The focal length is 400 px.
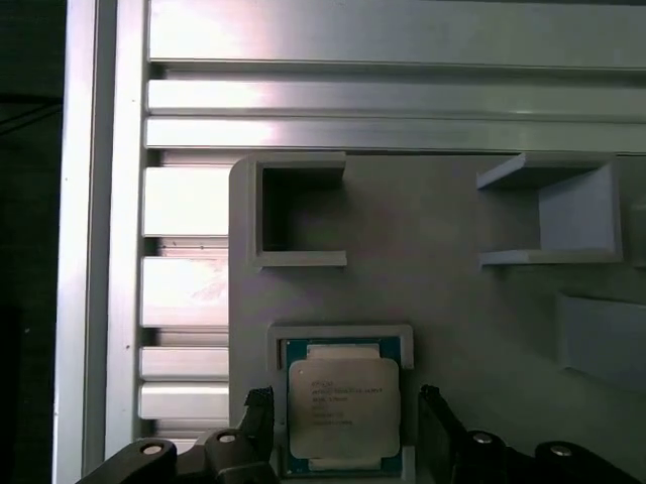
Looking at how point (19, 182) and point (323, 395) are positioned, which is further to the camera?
point (19, 182)

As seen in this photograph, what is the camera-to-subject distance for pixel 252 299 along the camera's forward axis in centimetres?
17.0

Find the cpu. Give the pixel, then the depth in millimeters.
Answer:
[343,409], 153 millimeters

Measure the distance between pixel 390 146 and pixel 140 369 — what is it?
14.9 cm

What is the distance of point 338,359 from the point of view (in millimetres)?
155

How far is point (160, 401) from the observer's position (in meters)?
0.175

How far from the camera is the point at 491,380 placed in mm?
170

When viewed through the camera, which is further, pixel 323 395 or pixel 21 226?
pixel 21 226

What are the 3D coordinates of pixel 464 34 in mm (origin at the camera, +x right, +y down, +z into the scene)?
(66, -98, 183)

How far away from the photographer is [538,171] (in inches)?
5.66

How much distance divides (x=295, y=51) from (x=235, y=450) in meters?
0.162

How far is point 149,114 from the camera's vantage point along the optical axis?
7.16 inches

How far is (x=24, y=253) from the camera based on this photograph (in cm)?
100.8

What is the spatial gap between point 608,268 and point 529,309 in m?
0.040

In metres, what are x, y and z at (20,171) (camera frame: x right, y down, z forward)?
(-0.775, -0.192, 1.022)

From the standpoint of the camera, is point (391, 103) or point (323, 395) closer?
point (323, 395)

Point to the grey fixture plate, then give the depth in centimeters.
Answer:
(454, 303), 17.1 centimeters

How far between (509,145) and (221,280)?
0.144m

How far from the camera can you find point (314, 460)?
155 millimetres
